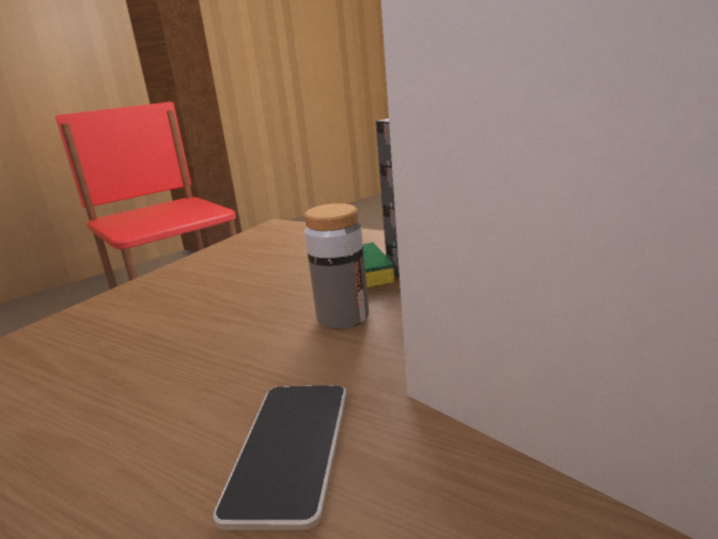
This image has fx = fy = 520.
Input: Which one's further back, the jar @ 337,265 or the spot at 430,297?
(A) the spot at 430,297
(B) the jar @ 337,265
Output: (B) the jar @ 337,265
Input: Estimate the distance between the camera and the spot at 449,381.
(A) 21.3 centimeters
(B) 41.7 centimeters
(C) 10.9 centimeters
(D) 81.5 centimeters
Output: (B) 41.7 centimeters
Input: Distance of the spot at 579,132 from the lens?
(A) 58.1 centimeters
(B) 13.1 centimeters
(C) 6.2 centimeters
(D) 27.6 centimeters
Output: (D) 27.6 centimeters
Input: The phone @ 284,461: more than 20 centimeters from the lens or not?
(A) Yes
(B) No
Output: (A) Yes
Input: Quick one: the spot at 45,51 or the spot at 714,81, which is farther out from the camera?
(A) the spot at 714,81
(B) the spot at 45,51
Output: (B) the spot at 45,51
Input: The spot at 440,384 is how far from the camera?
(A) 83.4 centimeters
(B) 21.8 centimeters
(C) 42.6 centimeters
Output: (C) 42.6 centimeters
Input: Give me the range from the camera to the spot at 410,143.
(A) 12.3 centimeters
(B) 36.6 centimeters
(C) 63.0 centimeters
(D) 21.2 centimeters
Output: (B) 36.6 centimeters
